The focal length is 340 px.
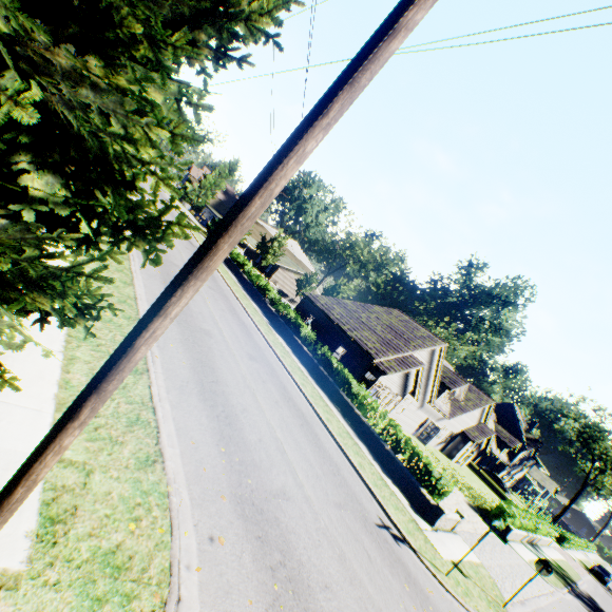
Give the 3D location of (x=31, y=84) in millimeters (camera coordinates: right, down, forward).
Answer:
(-2338, -1874, 2927)

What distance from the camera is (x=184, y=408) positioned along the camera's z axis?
8.28 meters

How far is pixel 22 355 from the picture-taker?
19.4ft

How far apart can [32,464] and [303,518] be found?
679 cm

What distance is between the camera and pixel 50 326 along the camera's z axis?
280 inches

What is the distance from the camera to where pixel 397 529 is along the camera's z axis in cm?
1124

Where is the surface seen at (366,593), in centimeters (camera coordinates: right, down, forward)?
(134, 636, 725)

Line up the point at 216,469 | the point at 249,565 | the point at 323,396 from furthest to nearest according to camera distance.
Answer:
the point at 323,396, the point at 216,469, the point at 249,565

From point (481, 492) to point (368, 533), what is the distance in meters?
30.2

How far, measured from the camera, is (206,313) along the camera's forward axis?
16370 millimetres

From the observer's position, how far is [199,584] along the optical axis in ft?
15.6

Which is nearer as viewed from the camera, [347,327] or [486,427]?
[347,327]

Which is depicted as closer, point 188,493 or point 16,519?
point 16,519

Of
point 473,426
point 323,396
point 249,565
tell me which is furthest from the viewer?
point 473,426

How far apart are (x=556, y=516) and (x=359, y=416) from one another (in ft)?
204

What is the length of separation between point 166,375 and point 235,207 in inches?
299

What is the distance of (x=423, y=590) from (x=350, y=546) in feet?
9.31

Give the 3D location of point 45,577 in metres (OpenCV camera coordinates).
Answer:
(-2.80, 2.93, 3.53)

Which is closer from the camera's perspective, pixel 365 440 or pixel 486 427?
pixel 365 440

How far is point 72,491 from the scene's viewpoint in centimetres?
451

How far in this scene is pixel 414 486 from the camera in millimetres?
14735

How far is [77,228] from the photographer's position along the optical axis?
4.29m

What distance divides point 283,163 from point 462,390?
33250 mm
